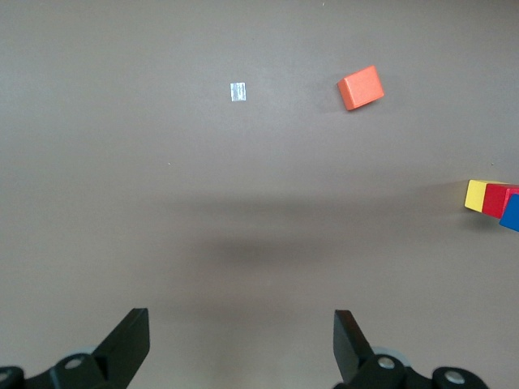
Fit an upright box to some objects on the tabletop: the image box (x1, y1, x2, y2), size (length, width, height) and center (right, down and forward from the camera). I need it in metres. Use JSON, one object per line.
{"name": "yellow cube", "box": [465, 180, 503, 212], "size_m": [0.053, 0.018, 0.040], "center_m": [0.368, -0.002, 0.529]}

